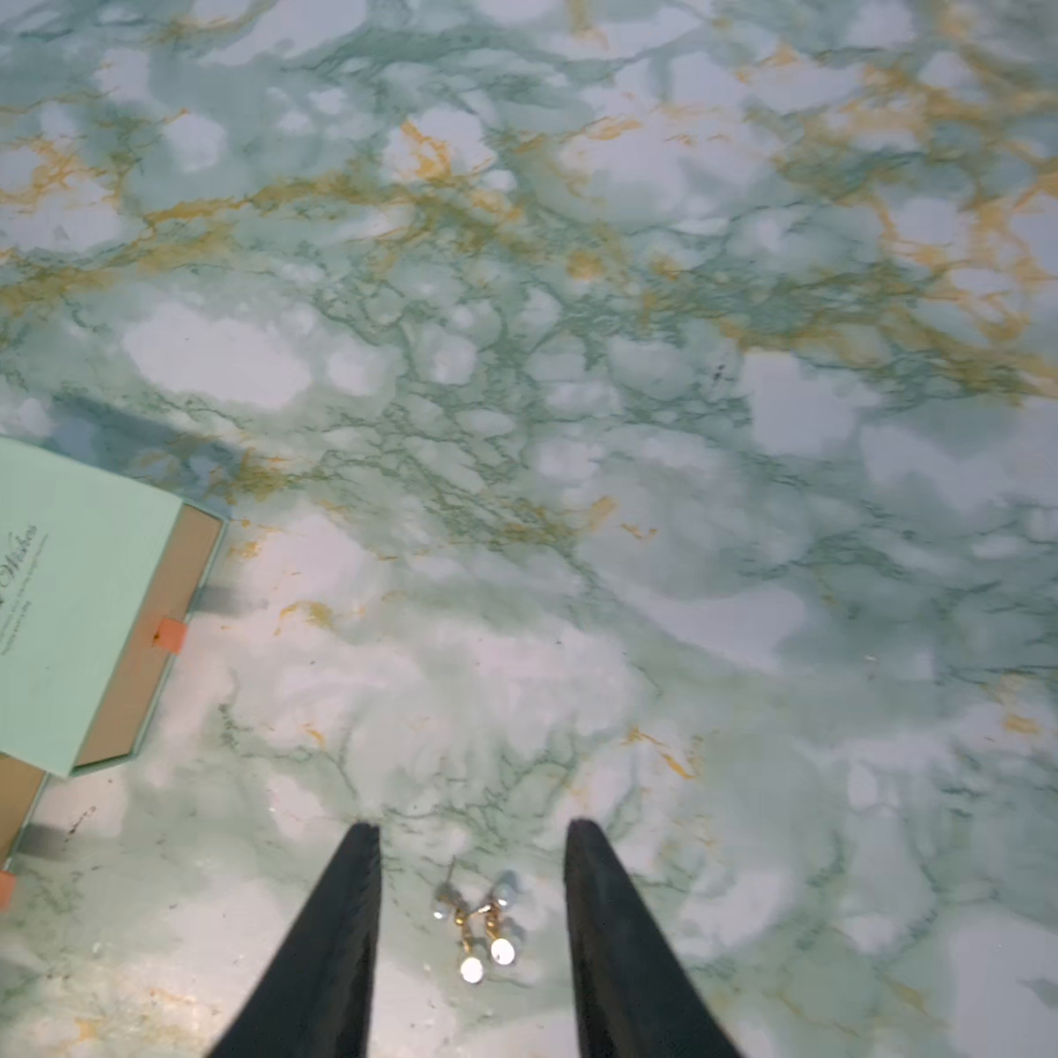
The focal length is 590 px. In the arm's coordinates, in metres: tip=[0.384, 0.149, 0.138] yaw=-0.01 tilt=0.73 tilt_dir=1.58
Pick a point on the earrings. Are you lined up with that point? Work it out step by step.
Earrings: at (479, 927)
Where the gripper would land if lowered vertically: (465, 763)
Gap right in the image ≈ 0.004 m
Gap up in the image ≈ -0.050 m
Image right, in the arm's axes = (cos(yaw), sin(yaw)) = (cos(-0.01), sin(-0.01)) = (1.000, -0.010)
Image up, in the arm's axes = (-sin(yaw), cos(yaw)) = (0.010, 1.000)
Move = gap right × image right + gap up × image up = 0.004 × (1.000, -0.010) + (-0.050) × (0.010, 1.000) = (0.004, -0.050) m
New position = tip + move = (0.384, 0.149) + (0.004, -0.050) = (0.388, 0.099) m
Distance to move = √(0.004² + (-0.050)²) = 0.050 m
Lined up (within 0.02 m)? 0.050 ≥ 0.02, so no
